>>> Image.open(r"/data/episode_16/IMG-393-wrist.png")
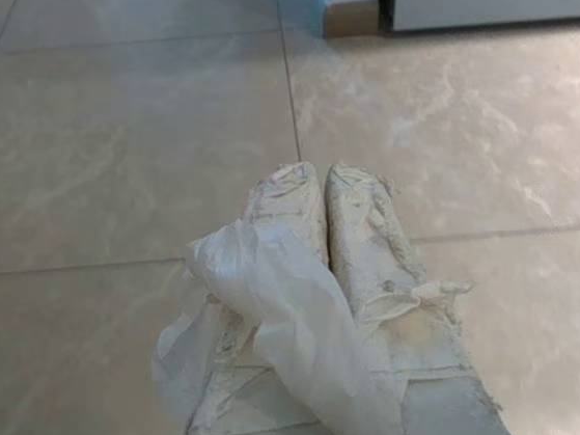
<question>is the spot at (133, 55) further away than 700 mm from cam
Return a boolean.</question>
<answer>True</answer>
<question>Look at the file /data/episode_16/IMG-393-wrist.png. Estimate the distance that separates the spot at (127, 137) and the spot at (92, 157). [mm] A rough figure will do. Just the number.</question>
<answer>73</answer>
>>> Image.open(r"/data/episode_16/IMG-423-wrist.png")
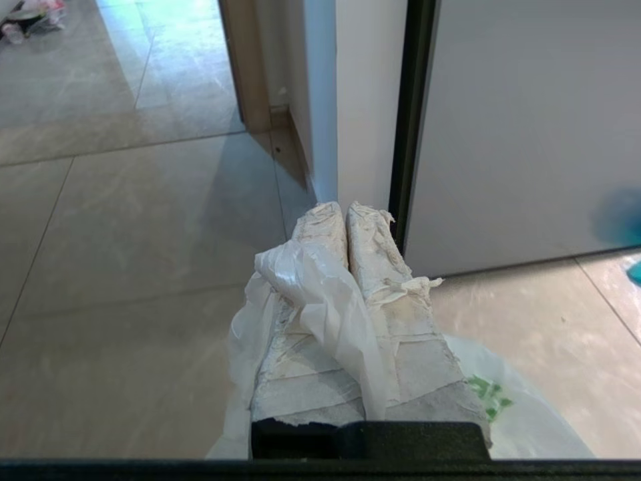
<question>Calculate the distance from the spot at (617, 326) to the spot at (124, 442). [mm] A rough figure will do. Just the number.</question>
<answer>936</answer>
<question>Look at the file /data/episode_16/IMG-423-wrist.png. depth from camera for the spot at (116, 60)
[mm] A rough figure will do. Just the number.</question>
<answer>1828</answer>
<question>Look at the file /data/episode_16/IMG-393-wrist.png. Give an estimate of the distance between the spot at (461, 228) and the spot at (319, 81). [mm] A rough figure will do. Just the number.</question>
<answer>438</answer>
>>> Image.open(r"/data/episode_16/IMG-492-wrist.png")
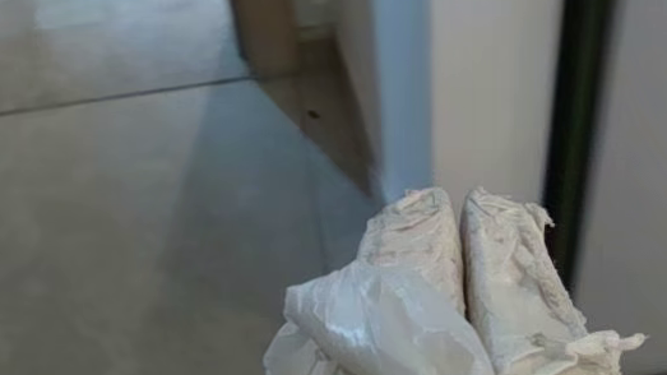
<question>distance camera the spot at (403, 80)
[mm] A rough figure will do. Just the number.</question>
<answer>761</answer>
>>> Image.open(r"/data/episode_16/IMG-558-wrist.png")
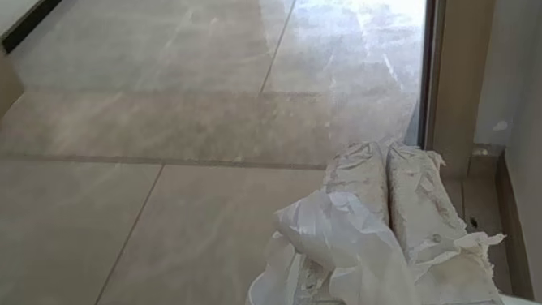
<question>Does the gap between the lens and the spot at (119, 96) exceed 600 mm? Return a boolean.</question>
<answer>True</answer>
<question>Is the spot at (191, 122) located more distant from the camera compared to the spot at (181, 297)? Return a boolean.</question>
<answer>True</answer>
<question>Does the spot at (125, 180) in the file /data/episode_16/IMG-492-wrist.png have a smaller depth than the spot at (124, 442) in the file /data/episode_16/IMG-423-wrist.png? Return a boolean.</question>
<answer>False</answer>
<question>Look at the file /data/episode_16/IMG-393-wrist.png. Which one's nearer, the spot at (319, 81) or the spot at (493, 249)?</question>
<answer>spot at (493, 249)</answer>
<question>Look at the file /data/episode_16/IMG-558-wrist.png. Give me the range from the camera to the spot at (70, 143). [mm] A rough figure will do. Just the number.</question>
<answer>1252</answer>
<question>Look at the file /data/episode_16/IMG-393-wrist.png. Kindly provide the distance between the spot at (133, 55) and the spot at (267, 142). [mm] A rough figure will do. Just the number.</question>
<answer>409</answer>
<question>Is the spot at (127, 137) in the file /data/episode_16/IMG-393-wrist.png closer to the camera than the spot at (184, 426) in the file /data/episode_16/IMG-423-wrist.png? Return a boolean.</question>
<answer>False</answer>
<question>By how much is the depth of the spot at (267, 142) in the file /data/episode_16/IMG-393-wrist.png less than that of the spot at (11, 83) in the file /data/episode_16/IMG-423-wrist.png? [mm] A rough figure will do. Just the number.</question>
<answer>557</answer>
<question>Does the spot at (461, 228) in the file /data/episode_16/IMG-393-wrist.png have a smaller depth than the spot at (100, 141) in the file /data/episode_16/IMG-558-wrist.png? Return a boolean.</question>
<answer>True</answer>
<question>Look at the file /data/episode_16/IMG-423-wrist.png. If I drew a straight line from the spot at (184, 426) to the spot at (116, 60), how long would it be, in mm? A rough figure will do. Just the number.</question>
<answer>1686</answer>
